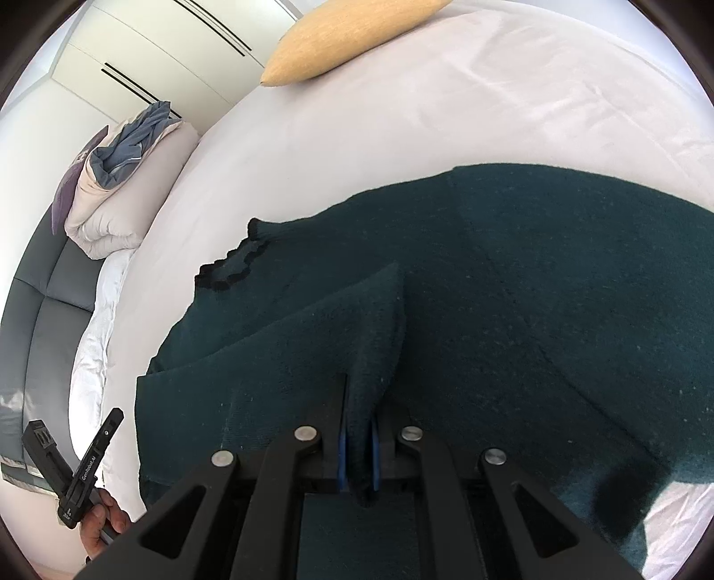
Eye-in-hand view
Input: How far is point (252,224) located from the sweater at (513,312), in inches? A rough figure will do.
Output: ~8 in
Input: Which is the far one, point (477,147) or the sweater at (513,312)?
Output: I'd go with point (477,147).
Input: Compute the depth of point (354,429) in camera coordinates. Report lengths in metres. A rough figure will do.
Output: It's roughly 0.09 m from the lens.
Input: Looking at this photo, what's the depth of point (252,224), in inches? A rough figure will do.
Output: I'd estimate 9 in.
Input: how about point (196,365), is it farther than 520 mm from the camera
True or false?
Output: False
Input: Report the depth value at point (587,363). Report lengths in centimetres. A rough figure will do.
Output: Roughly 8 cm from the viewpoint.
